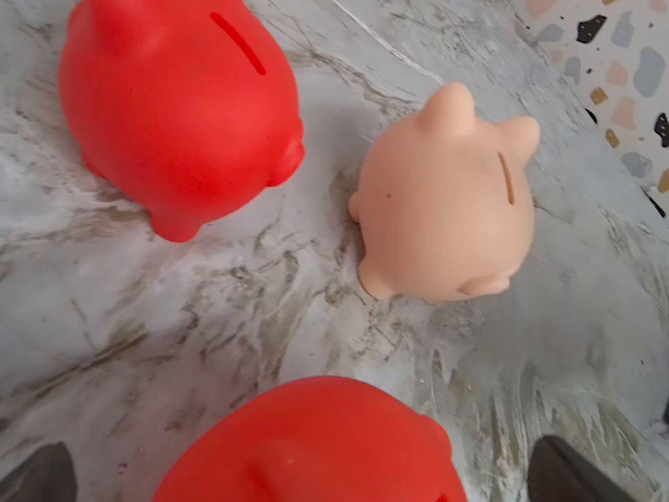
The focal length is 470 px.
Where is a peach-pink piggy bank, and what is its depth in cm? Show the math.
Position in the image: (439, 204)
Edge pixels: (436, 302), (449, 84)
Size in pixels = √((449 − 436)² + (302 − 84)²) = 218 px
Actual size ≈ 11.8 cm
Depth = focal length × actual size / size in pixels = 470 × 11.8 / 218 = 25.4 cm
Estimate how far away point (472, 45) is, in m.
0.58
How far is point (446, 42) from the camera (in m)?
0.55
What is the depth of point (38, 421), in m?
0.19
